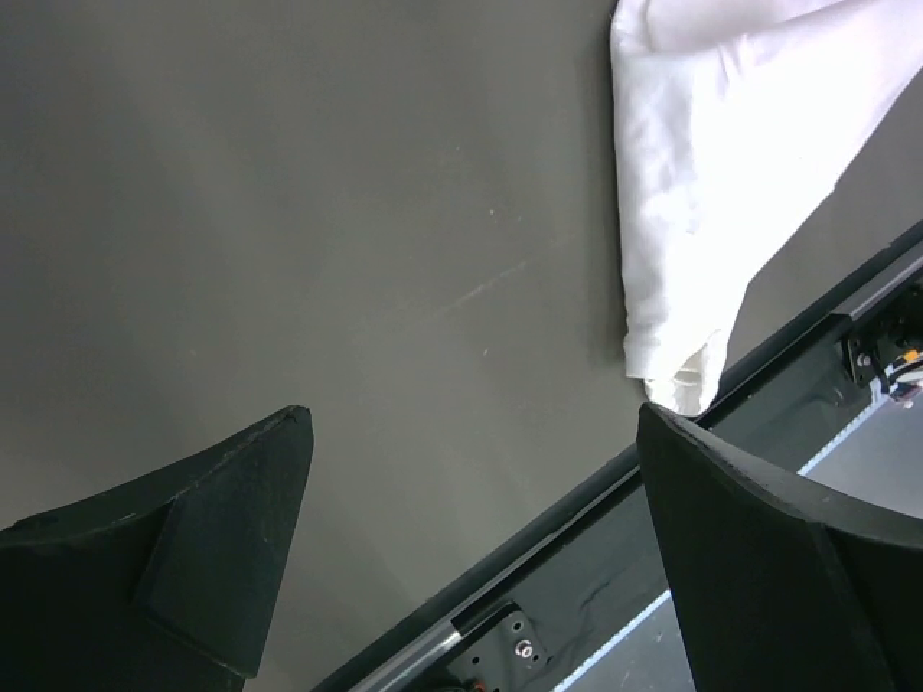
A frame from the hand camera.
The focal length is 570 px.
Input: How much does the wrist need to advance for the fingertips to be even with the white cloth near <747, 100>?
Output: The white cloth near <747, 100> lies ahead of the gripper tips, along the gripper axis, by 26.7 cm.
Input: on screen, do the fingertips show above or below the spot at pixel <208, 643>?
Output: The fingertips appear above the spot at pixel <208, 643> in the camera image.
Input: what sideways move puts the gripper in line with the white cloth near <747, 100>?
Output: Lining my fingers up with the white cloth near <747, 100> takes a sideways move of 17.3 cm to the right.
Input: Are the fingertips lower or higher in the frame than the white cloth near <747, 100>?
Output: The fingertips are lower in the frame.
